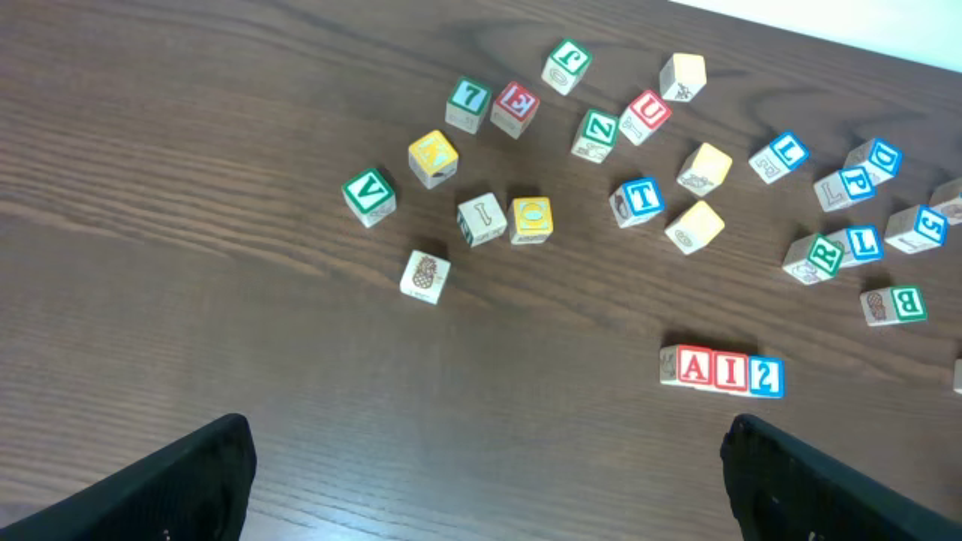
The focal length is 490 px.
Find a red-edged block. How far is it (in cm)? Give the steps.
Pixel: (729, 361)
Edges: (730, 353), (730, 391)
Apparent size = 391 − 353 = 38 px
True size ≈ 2.9 cm
Depth = focal length × true size / apparent size = 490 × 2.9 / 38 = 37.4 cm
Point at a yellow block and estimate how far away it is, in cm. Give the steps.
Pixel: (432, 151)
Edges: (423, 136), (443, 167)
Apparent size = √((443 − 423)² + (167 − 136)²) = 37 px
True size ≈ 3.0 cm
Depth = focal length × true size / apparent size = 490 × 3.0 / 37 = 39.7 cm
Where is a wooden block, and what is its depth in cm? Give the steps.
Pixel: (568, 59)
Edges: (551, 56), (582, 77)
Apparent size = √((582 − 551)² + (77 − 56)²) = 37 px
True size ≈ 3.3 cm
Depth = focal length × true size / apparent size = 490 × 3.3 / 37 = 43.7 cm
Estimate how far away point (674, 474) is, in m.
0.39
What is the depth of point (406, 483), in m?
0.36
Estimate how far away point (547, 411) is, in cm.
38.5
